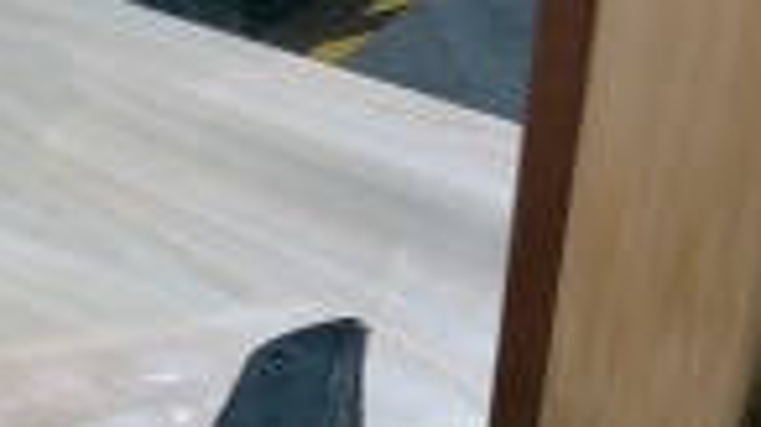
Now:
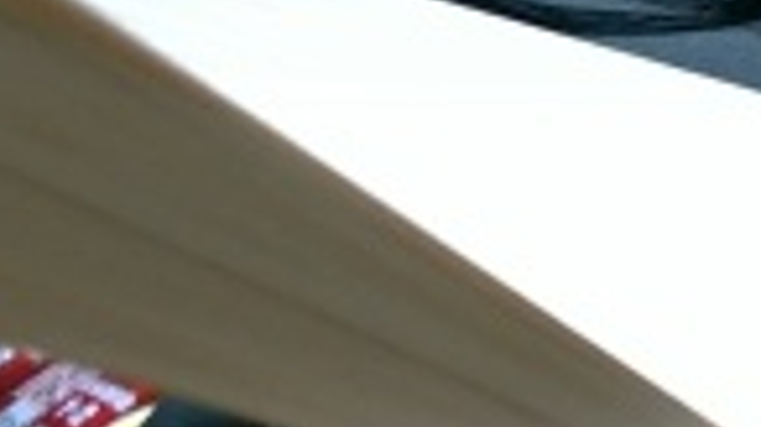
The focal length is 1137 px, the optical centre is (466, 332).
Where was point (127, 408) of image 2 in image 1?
out of view
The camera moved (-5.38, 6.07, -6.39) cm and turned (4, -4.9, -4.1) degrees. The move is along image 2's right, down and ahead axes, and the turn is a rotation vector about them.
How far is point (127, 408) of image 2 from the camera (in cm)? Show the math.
In image 1: out of view, so can't triangulate
Depth ≈ 25.0 cm
